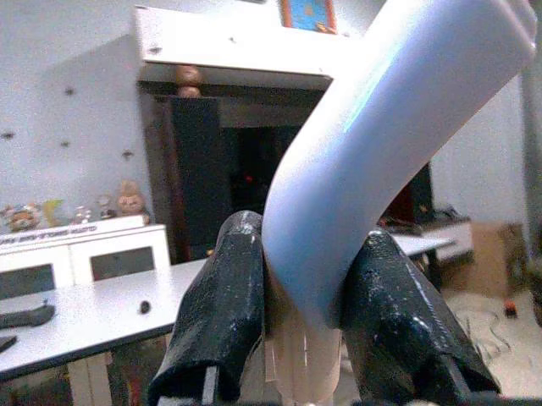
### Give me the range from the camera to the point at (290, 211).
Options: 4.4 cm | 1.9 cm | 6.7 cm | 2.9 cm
6.7 cm

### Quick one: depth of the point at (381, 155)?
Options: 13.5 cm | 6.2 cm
6.2 cm

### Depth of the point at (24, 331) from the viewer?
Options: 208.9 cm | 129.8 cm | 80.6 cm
80.6 cm

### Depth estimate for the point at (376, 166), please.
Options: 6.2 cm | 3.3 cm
6.2 cm

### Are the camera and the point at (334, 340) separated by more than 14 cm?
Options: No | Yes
No

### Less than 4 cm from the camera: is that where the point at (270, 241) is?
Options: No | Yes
No

